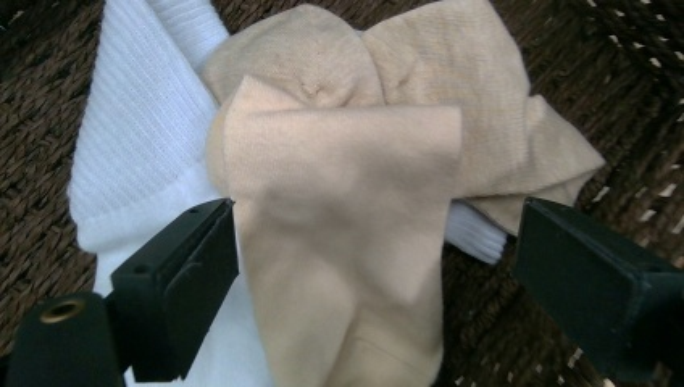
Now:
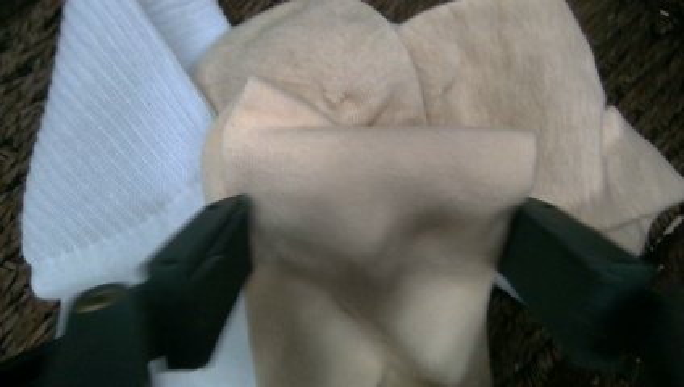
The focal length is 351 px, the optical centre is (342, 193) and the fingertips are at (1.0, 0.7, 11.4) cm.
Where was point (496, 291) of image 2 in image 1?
[448, 245]
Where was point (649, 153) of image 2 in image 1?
[567, 132]
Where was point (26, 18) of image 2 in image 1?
[65, 31]
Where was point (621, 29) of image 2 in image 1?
[556, 32]
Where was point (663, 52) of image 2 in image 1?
[591, 50]
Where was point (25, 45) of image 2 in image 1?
[64, 53]
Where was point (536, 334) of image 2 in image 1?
[486, 285]
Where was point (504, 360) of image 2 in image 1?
[459, 306]
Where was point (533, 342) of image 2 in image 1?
[483, 292]
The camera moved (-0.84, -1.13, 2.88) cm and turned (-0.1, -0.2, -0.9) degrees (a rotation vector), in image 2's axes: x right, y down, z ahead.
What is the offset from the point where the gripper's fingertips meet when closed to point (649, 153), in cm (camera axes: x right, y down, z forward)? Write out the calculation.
Same point in image 1: (567, 132)
Lens distortion: small
Without the rotation = (567, 132) rotated by (0.1, 0.2, 0.9) degrees = (570, 135)
Parallax in x = 570 - 649 = -79 px
Pixels from centre = 570 - 342 = 228 px
Depth = (focal length * move right - pixels from centre * move ahead) / parallax = (351 * (-0.84) - 228 * 2.88) / (-79) = (-294.84 - 656.64) / (-79) = -951.48 / (-79) = 12.0 cm
Right of the camera = (x - centre x) * depth / focal length = (649 - 342) * 12.0 / 351 = 10.5 cm
Down from the camera = (y - centre y) * depth / focal length = (153 - 193) * 12.0 / 351 = -1.4 cm
Offset = (right, down, depth) - fingertips = (10.5, -1.4, 12.0) - (1.0, 0.7, 11.4) = (9.5, -2.1, 0.6) cm
If I closed now, would that point be between the fingertips? no
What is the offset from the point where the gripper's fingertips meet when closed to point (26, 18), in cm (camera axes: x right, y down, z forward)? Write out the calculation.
Same point in image 1: (65, 31)
Lens distortion: small
Without the rotation = (65, 31) rotated by (0.1, 0.2, 0.9) degrees = (69, 26)
Parallax in x = 69 - 26 = 43 px
Pixels from centre = 69 - 342 = -273 px
Depth = (focal length * move right - pixels from centre * move ahead) / parallax = (351 * (-0.84) - (-273) * 2.88) / 43 = (-294.84 - (-786.24)) / 43 = 491.4 / 43 = 11.4 cm
Right of the camera = (x - centre x) * depth / focal length = (26 - 342) * 11.4 / 351 = -10.3 cm
Down from the camera = (y - centre y) * depth / focal length = (18 - 193) * 11.4 / 351 = -5.7 cm
Offset = (right, down, depth) - fingertips = (-10.3, -5.7, 11.4) - (1.0, 0.7, 11.4) = (-11.3, -6.4, 0.0) cm
If I closed now, would that point be between the fingertips? no
